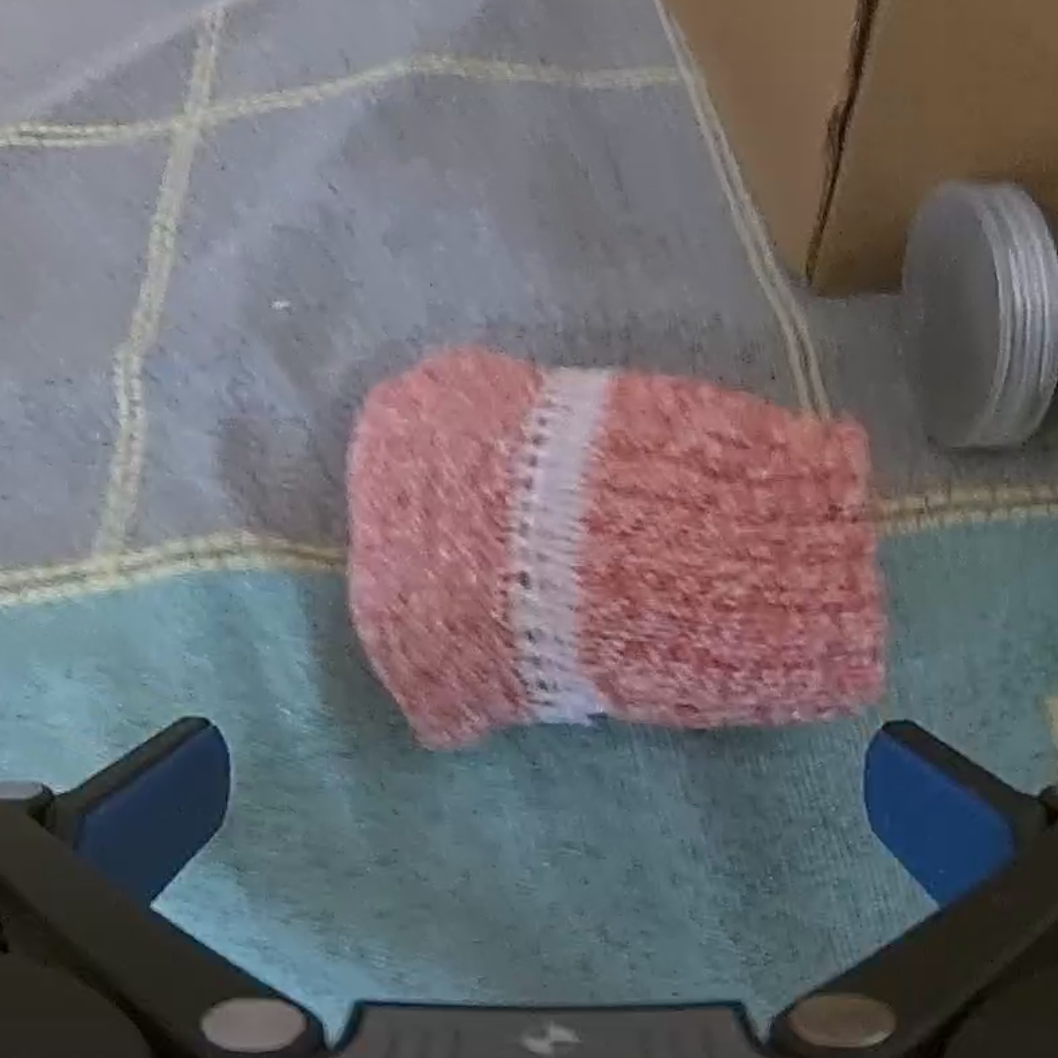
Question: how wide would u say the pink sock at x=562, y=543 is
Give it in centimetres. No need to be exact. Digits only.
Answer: 8

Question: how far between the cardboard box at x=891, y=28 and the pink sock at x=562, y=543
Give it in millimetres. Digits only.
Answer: 110

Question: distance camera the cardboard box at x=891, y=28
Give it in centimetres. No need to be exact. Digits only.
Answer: 16

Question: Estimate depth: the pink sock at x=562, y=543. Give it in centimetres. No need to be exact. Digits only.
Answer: 14

